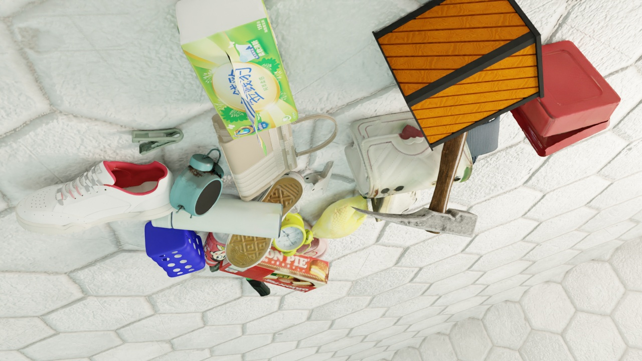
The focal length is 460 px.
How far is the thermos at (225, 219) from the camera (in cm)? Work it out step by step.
Edge pixels: (151, 220), (279, 232)
Real size across the line of sight: about 23.4 cm
Size in pixels = sqrt((279 - 151)^2 + (232 - 220)^2) = 129 px
Distance from the camera = focal length * real size / size in pixels = 460 * 23.4 / 129 = 83.4 cm
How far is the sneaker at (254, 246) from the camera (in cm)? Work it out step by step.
Edge pixels: (301, 176), (230, 263)
Real size across the line of sight: about 22.8 cm
Size in pixels = sqrt((301 - 230)^2 + (263 - 176)^2) = 112 px
Distance from the camera = focal length * real size / size in pixels = 460 * 22.8 / 112 = 93.6 cm
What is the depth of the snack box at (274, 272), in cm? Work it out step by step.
Edge pixels: (224, 259), (327, 282)
Real size across the line of sight: about 25.1 cm
Size in pixels = sqrt((327 - 224)^2 + (282 - 259)^2) = 106 px
Distance from the camera = focal length * real size / size in pixels = 460 * 25.1 / 106 = 108.9 cm
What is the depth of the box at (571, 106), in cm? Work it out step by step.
Edge pixels: (541, 47), (608, 125)
Real size across the line of sight: about 17.1 cm
Size in pixels = sqrt((608 - 541)^2 + (125 - 47)^2) = 103 px
Distance from the camera = focal length * real size / size in pixels = 460 * 17.1 / 103 = 76.4 cm
